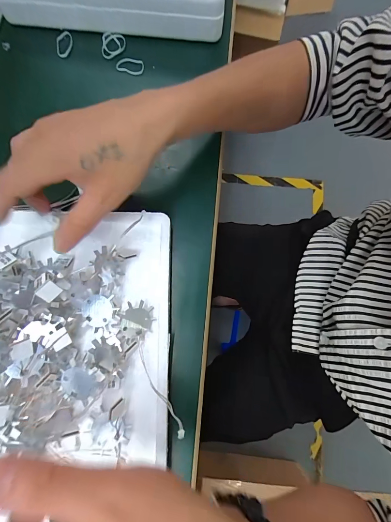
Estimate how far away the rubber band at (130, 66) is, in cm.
33.9
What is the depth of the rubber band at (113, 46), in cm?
34.3
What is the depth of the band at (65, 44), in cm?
34.2
